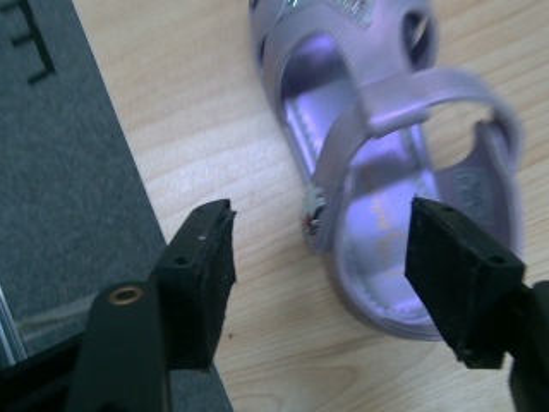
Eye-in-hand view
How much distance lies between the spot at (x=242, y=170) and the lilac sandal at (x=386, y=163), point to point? About 6.3 cm.
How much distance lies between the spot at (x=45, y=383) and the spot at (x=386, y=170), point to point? About 13.1 cm.
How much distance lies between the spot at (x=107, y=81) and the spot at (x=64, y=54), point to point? About 93.2 cm.
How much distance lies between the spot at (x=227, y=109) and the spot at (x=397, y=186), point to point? About 8.3 cm.
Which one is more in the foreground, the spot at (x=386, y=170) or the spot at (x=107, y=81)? The spot at (x=386, y=170).
